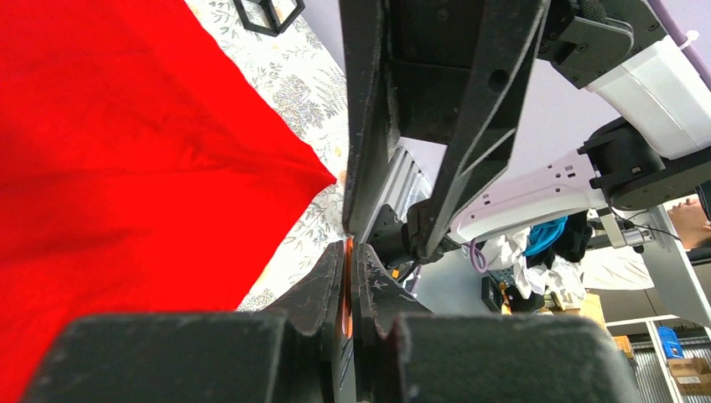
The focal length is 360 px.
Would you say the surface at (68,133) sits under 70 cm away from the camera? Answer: Yes.
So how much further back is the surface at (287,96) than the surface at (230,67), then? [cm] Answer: 7.7
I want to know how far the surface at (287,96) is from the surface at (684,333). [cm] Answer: 473.7
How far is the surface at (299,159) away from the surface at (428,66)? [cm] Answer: 40.0
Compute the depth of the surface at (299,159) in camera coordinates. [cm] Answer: 55.2
